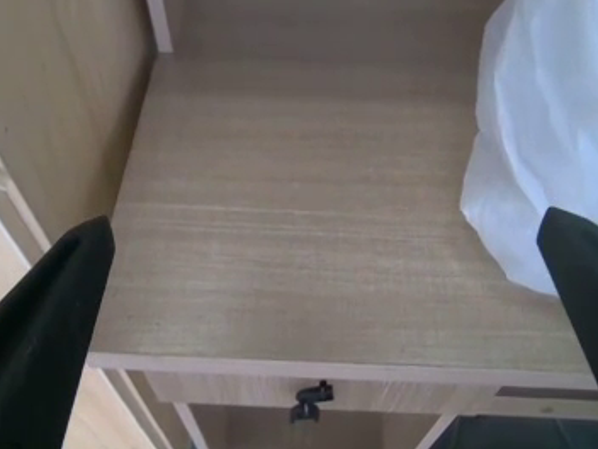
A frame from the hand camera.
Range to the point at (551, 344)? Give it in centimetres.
39.0 cm

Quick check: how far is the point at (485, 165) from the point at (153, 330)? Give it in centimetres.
27.2 cm

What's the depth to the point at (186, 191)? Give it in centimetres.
45.6 cm

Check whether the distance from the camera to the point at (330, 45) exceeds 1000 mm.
nope

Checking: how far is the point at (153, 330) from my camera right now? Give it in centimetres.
38.1 cm

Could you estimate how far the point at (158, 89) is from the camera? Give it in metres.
0.528 m

